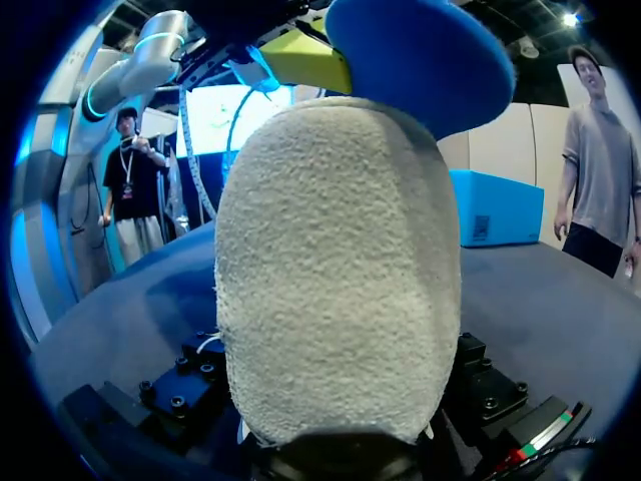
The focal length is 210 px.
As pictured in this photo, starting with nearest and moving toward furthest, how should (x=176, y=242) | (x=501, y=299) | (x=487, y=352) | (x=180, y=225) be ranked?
(x=487, y=352) → (x=501, y=299) → (x=176, y=242) → (x=180, y=225)

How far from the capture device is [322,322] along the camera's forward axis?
4.7 cm

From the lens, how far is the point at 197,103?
120.2 centimetres

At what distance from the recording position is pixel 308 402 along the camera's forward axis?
0.04m

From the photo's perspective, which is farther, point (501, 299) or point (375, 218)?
point (501, 299)

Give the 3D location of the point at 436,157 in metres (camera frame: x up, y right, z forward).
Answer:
(0.029, 0.033, 0.059)

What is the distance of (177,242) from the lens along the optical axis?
40.8 centimetres

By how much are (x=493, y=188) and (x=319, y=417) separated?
1.405 feet

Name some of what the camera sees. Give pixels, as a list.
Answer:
- blue insole (421, 51)

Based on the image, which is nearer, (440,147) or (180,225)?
(440,147)

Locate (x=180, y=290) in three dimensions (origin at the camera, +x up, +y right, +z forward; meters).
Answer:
(-0.053, -0.188, 0.204)

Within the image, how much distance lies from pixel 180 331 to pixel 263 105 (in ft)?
6.38

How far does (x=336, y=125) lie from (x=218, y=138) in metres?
1.90

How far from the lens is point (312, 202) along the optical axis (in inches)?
2.02

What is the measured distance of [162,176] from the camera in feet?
5.97

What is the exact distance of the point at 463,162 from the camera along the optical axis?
6.121 ft

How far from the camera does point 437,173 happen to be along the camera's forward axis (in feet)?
0.19

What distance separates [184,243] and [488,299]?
0.56 metres
